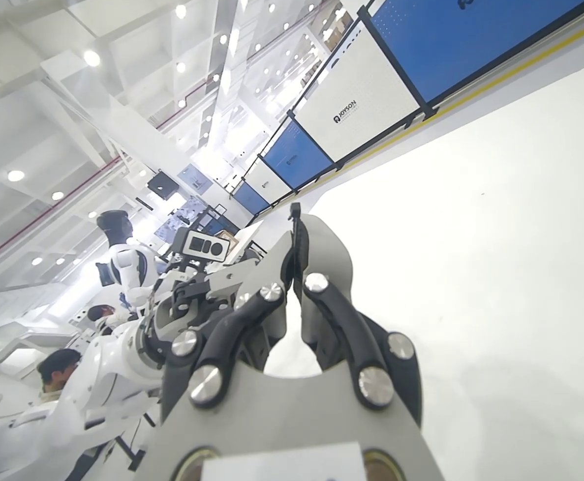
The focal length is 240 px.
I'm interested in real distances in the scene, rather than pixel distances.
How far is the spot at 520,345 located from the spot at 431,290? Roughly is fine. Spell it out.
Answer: Nine centimetres
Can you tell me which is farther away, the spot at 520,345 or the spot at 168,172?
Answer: The spot at 168,172
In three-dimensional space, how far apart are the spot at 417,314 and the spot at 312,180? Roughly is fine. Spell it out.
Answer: Three hundred seventy-seven centimetres
